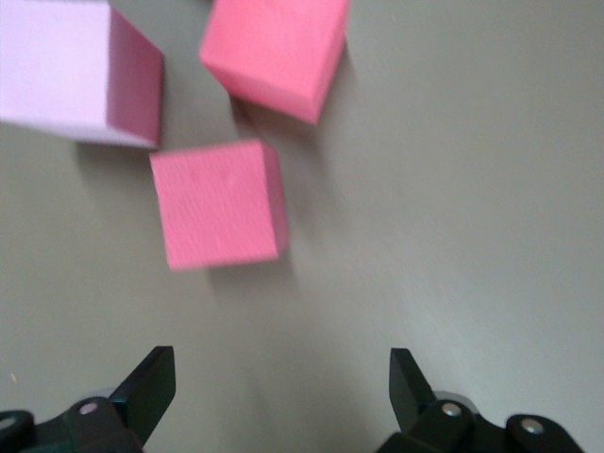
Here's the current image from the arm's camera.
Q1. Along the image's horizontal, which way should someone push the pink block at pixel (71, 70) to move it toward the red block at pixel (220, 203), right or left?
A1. right

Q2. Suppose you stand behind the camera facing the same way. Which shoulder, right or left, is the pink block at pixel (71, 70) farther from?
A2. right

